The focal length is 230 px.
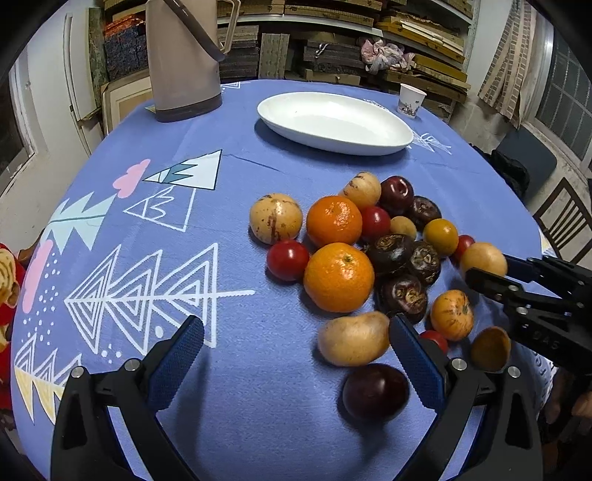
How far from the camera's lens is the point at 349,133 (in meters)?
0.331

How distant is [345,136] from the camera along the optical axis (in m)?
0.322

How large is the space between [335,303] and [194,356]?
88 mm

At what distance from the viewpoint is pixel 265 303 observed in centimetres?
16.1

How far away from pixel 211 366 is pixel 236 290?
0.060 metres

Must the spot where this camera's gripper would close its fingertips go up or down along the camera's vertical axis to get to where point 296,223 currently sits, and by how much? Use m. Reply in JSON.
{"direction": "up", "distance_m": 0.057}

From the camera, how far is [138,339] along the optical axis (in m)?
0.130

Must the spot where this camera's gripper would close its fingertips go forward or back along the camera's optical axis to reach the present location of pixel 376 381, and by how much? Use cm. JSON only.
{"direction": "back", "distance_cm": 2.7}

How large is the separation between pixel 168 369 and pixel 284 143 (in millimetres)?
303

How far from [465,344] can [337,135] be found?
329 millimetres

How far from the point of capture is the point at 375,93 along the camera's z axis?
22.77 inches

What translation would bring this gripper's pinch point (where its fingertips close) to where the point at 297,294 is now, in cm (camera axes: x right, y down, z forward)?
(0.0, -0.3, 3.6)

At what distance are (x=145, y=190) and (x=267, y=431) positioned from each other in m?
0.278

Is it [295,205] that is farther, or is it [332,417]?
[295,205]

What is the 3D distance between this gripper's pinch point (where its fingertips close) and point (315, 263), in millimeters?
32

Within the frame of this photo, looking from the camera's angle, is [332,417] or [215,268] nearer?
[332,417]

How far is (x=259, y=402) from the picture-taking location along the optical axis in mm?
118

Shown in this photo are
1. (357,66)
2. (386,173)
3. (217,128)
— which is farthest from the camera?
(357,66)

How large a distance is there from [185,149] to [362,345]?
1.089 ft

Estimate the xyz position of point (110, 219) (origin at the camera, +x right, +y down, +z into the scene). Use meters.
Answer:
(-0.215, -0.037, 0.195)

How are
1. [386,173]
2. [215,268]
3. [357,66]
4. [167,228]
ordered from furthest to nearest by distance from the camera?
[357,66], [386,173], [167,228], [215,268]

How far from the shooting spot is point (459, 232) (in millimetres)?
225

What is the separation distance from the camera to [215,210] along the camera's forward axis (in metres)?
0.212

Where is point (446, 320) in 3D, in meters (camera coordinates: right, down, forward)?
(0.110, 0.050, 0.135)

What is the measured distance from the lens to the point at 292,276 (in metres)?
0.160

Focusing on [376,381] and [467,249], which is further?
[467,249]

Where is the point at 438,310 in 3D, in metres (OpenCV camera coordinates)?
(0.106, 0.044, 0.142)
